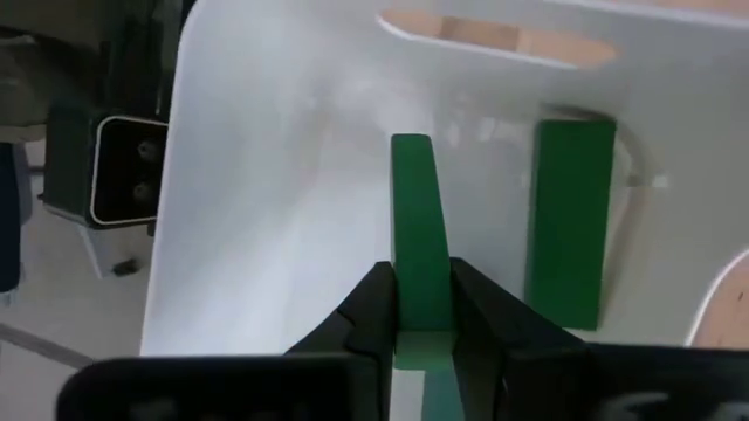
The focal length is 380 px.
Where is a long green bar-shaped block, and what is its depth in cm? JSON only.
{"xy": [574, 158], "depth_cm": 13.8}
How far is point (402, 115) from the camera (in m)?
0.157
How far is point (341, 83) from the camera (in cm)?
16.1
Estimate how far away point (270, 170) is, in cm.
16.3
